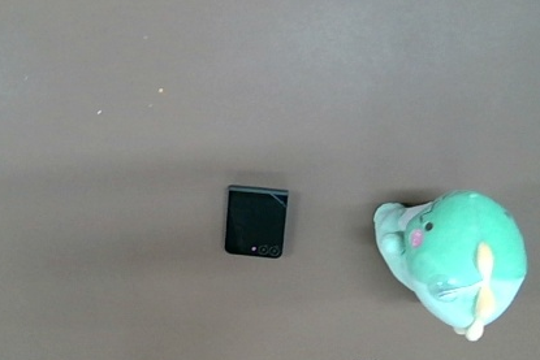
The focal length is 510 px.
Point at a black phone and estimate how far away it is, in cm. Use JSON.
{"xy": [255, 218], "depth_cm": 60.5}
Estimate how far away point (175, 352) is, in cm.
66.1
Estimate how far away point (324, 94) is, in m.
0.577
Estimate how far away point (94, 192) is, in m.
0.627
